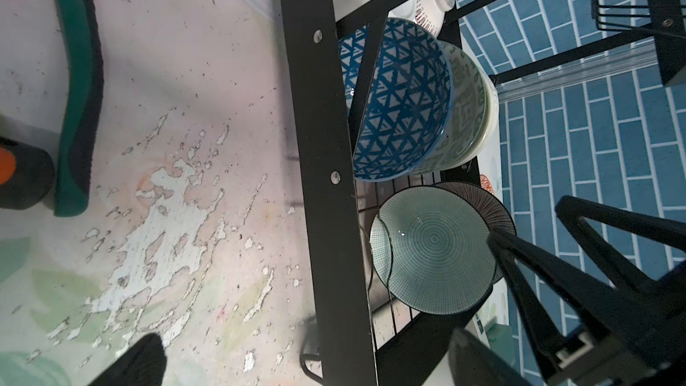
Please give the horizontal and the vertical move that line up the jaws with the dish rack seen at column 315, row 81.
Right by 1.1 centimeters / up by 5.0 centimeters
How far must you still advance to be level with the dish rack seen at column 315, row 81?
Around 15.7 centimeters
